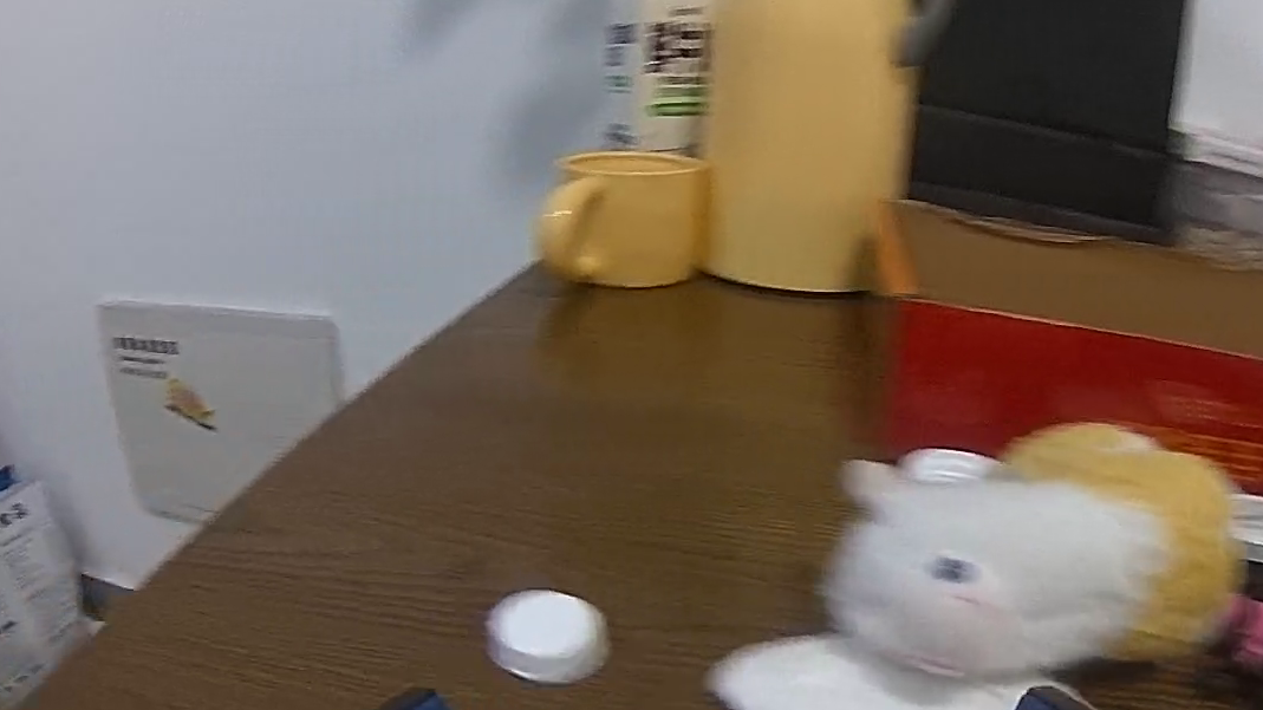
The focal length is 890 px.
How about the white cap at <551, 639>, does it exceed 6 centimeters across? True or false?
false
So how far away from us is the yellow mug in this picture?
about 53.7 centimeters
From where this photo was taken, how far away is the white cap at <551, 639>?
about 23.5 centimeters
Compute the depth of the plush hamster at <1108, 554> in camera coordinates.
about 21.0 centimeters
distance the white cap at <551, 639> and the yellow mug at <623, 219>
about 36.7 centimeters
